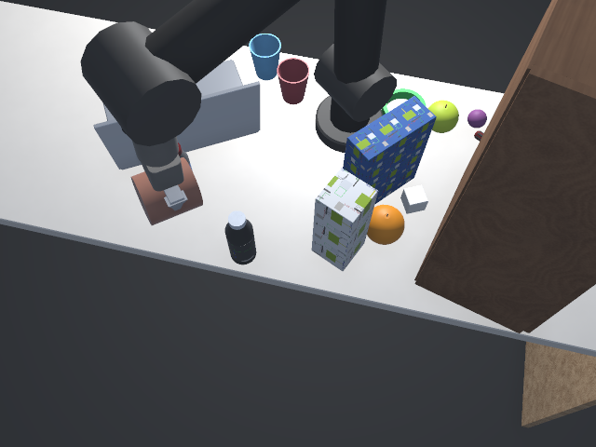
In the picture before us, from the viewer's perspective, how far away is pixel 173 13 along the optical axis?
237.1cm

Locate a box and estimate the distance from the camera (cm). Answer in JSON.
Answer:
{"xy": [342, 218], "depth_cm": 91.3}

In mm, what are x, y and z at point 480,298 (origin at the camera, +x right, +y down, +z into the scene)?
(316, 130, 998)

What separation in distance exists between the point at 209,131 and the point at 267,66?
213 millimetres

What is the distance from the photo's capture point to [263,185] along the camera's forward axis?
1170mm

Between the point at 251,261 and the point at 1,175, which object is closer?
the point at 251,261

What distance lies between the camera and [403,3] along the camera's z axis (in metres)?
2.407

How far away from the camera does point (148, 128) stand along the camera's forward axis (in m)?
0.730

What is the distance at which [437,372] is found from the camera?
1.727 meters

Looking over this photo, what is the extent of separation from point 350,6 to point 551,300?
54.8cm

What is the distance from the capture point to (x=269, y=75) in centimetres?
127.6

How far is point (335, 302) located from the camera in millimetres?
1824

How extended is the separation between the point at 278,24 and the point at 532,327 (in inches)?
68.46

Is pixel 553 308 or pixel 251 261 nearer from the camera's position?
pixel 553 308

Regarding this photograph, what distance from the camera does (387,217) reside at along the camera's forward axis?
106.1 centimetres

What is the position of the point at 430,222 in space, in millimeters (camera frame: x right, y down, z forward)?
(263, -3, 1136)

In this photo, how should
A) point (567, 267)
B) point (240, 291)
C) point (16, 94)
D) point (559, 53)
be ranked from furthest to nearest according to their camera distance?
point (240, 291)
point (16, 94)
point (567, 267)
point (559, 53)

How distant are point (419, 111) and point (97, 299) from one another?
1259 mm
